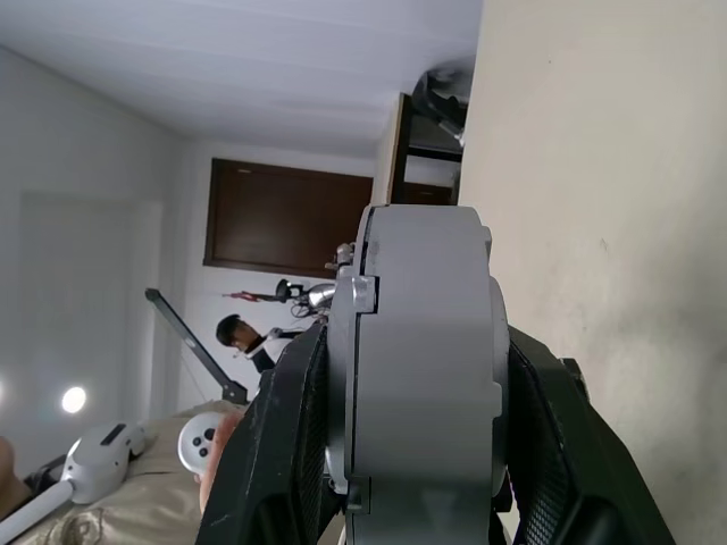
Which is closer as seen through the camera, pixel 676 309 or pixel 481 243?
pixel 481 243

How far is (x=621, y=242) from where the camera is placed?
0.771 feet

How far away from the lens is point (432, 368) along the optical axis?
0.074 meters

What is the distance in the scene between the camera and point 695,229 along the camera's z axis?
18.8cm

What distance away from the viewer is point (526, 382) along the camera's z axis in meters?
0.074

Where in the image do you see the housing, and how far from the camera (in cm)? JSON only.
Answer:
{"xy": [420, 374], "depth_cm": 7.4}

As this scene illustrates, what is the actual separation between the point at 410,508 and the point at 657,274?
190 millimetres

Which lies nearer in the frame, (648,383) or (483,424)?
(483,424)

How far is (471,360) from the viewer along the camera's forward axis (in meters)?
0.074

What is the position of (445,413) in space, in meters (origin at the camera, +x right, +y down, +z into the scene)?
(0.014, 0.023, 0.073)

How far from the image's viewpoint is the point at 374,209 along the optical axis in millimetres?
99

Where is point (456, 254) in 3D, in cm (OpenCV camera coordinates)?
(1.8, -0.4, 8.5)

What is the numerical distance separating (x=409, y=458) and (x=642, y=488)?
0.033 m

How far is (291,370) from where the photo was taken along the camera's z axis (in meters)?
0.075

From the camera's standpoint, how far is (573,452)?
0.063m

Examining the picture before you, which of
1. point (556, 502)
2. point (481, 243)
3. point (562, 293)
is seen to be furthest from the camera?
point (562, 293)

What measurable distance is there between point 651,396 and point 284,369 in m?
0.197

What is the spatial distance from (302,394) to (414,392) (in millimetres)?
18

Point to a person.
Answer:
[239, 333]
